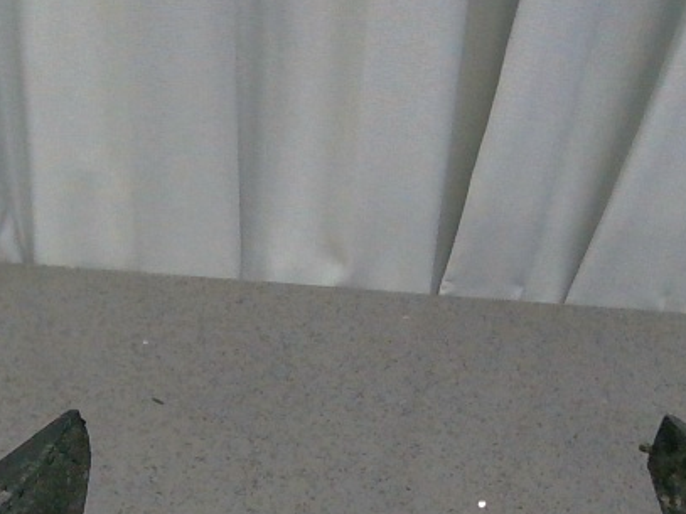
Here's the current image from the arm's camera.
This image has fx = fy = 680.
<question>What distance is point (585, 366) from the camera at in cm? Just the number.</question>
<answer>59.1</answer>
<question>So is point (545, 122) further from the camera than 40 cm, would you say? Reply YES or NO.</question>
<answer>YES</answer>
<question>Give me the range from the camera to point (550, 346). [cm] Just the number.</question>
<answer>61.3</answer>
<question>Length of the straight line joining point (19, 280) and point (243, 348) in cm? Just the number.</question>
<answer>23.7</answer>
<question>In the actual world, point (545, 122) is how far from point (580, 511) in cm? Just the number.</question>
<answer>31.6</answer>
<question>Could you check if point (19, 280) is closer to the camera than 100 cm? Reply YES or NO.</question>
<answer>YES</answer>
<question>Is point (243, 348) farther from the camera than point (580, 511), or is it the other way around?</question>
<answer>point (243, 348)</answer>
